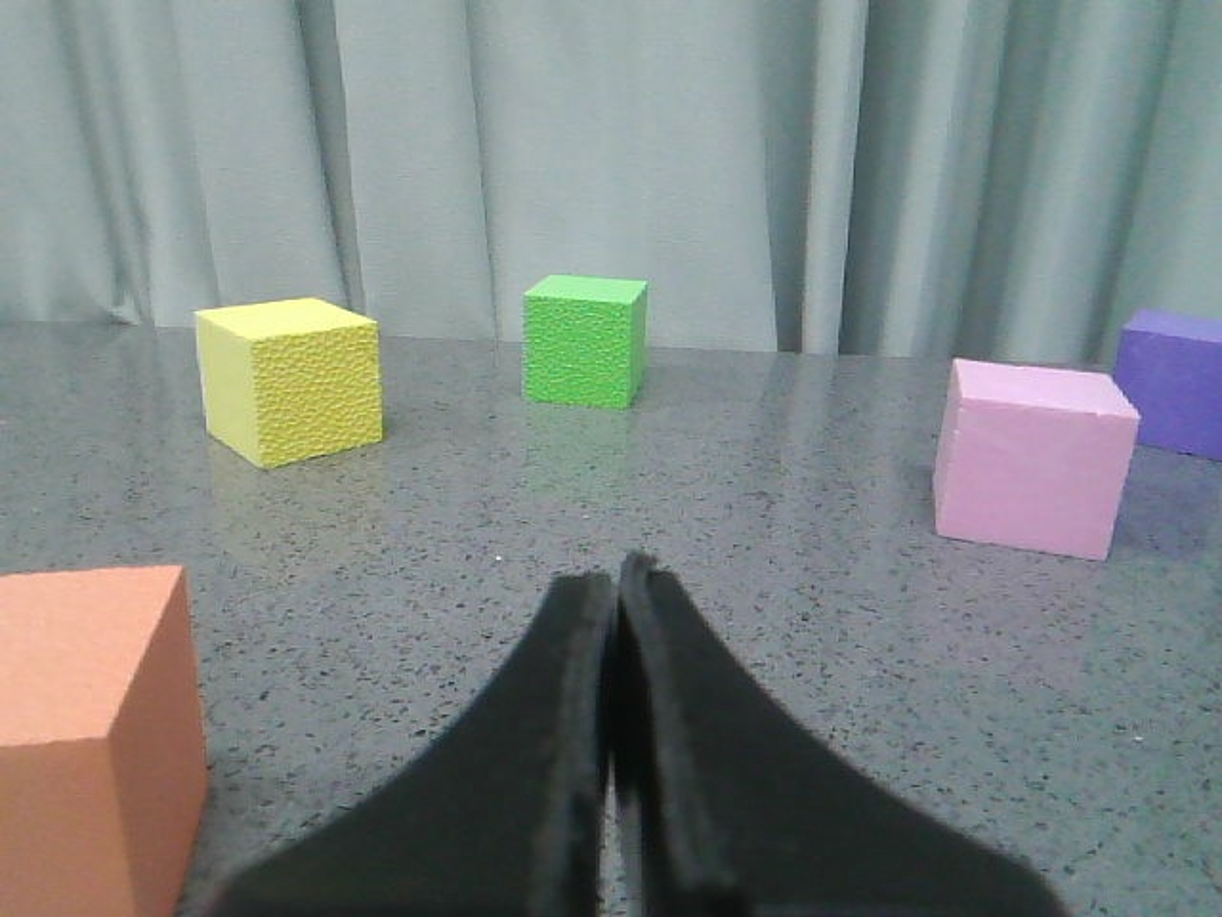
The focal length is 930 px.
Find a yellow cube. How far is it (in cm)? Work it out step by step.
Pixel: (291, 377)
Endpoints: (203, 393), (381, 372)
Apparent size = sqrt((381 - 203)**2 + (393 - 372)**2) = 179 px
Physical size ~ 8.4 cm
Depth = focal length * physical size / apparent size = 930 * 8.4 / 179 = 43.6 cm
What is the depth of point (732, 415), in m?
0.51
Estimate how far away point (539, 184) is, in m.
0.62
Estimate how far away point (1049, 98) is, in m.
0.62
